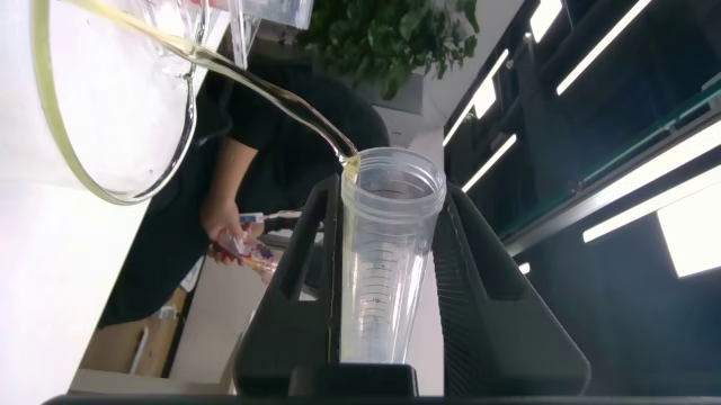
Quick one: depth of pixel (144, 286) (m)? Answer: 0.9
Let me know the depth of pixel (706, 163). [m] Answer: 2.1
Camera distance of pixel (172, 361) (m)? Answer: 2.8
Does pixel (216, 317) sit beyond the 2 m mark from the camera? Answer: Yes.
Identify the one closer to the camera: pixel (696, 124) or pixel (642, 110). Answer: pixel (696, 124)
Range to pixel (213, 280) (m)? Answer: 3.2
